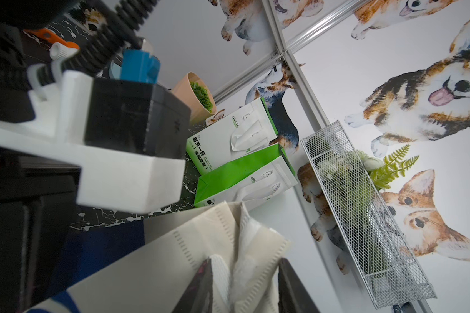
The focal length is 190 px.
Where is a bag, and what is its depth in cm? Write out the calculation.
Location: (244, 132)
Edge pixels: (192, 160), (270, 117)
Span in the image = √((270 - 192)² + (160 - 117)²) = 89 px
Physical span ≈ 26.1 cm
Distance from the camera = focal length · physical span / span in the image = 190 · 26.1 / 89 = 55.7 cm
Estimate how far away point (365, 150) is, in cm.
55.9
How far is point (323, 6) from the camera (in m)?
0.65
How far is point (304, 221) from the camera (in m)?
0.58
